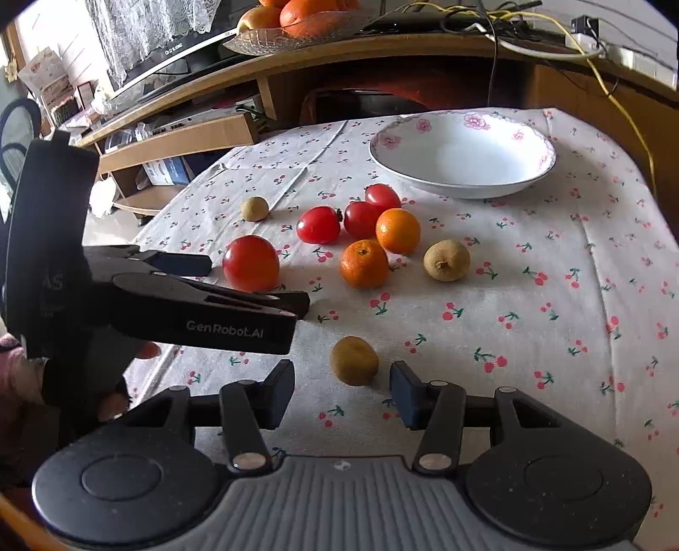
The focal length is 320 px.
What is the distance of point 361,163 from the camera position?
0.33 meters

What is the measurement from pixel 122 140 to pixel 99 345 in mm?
853

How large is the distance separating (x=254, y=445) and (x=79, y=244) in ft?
0.32

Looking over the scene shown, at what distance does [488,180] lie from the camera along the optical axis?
0.26 meters

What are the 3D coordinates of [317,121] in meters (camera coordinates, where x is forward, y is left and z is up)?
(0.481, 0.042, 0.294)

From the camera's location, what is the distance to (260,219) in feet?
0.95

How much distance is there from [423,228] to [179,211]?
29.4 cm

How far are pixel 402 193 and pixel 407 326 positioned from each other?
0.476 ft

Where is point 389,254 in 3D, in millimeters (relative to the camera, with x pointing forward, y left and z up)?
(230, -35, 30)

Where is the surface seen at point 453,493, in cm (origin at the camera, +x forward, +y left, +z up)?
(4.7, -2.0, -3.6)

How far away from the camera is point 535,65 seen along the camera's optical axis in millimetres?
271

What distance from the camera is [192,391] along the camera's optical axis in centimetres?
18.6

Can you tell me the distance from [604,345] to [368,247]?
16.7 cm

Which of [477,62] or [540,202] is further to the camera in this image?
[477,62]

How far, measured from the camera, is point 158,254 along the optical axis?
0.669 ft

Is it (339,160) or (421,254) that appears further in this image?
(339,160)

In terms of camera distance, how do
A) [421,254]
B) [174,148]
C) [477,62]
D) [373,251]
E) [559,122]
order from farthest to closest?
[174,148] → [477,62] → [559,122] → [421,254] → [373,251]

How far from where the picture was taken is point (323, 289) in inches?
8.67

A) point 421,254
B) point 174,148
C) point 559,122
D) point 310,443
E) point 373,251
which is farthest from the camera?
point 174,148

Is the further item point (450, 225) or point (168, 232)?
point (168, 232)

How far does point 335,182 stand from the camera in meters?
0.32

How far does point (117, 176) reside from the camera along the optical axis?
0.79m

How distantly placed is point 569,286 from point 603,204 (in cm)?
12.8
